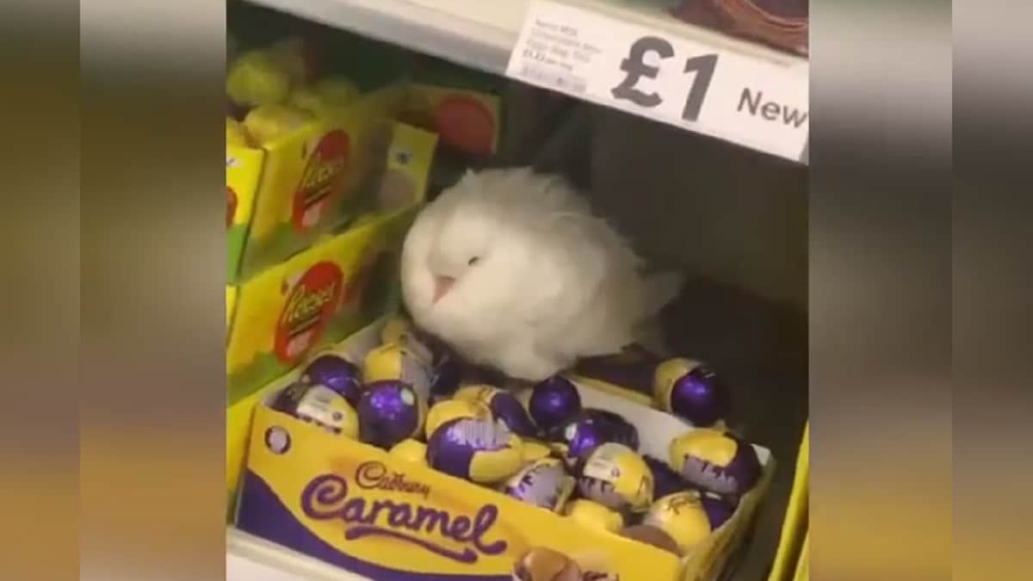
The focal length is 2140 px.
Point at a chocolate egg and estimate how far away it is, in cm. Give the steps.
Pixel: (475, 450)
Endpoints: (427, 443), (522, 457)
Apparent size = √((522 − 427)² + (457 − 443)²) = 96 px
Physical size ≈ 5.7 cm
Distance from the camera = focal length × physical size ÷ apparent size = 2140 × 5.7 ÷ 96 = 127.1 cm
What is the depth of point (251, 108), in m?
1.373
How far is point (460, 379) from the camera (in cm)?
135.3
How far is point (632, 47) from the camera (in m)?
1.138
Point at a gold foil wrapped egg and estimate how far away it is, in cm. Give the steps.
Pixel: (616, 478)
Endpoints: (584, 461), (652, 497)
Apparent size = √((652 − 584)² + (497 − 461)²) = 77 px
Physical size ≈ 4.4 cm
Distance from the camera = focal length × physical size ÷ apparent size = 2140 × 4.4 ÷ 77 = 122.3 cm
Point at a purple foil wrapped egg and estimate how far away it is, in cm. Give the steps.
Pixel: (716, 461)
Endpoints: (671, 447), (759, 476)
Apparent size = √((759 − 671)² + (476 − 447)²) = 93 px
Physical size ≈ 5.5 cm
Distance from the camera = focal length × physical size ÷ apparent size = 2140 × 5.5 ÷ 93 = 126.6 cm
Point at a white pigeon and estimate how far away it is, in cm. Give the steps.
Pixel: (525, 275)
Endpoints: (405, 242), (657, 310)
Apparent size = √((657 − 405)² + (310 − 242)²) = 261 px
Physical size ≈ 16.0 cm
Distance from the camera = focal length × physical size ÷ apparent size = 2140 × 16.0 ÷ 261 = 131.2 cm
